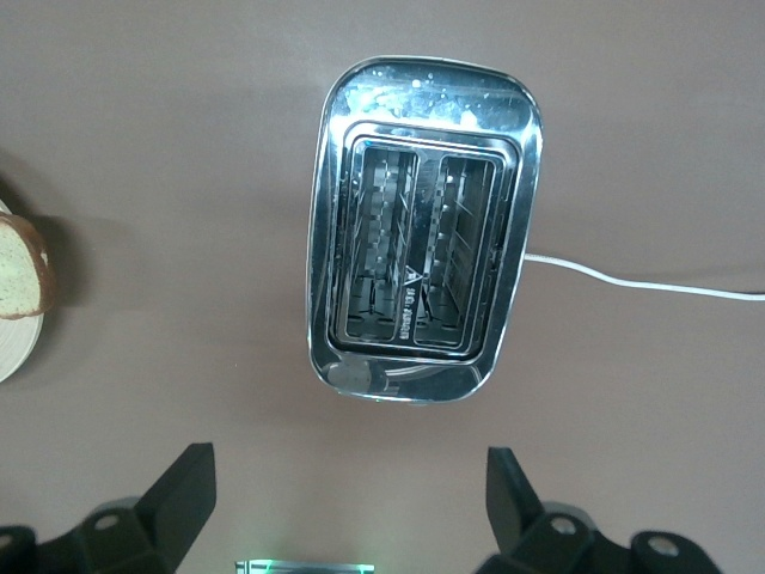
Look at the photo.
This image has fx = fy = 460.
The image puts the toaster @ <417, 270> at a depth of 33.8 centimetres.
Relative to the jaws, the side-to-side position of the toaster @ <417, 270> is 3.6 centimetres to the right.
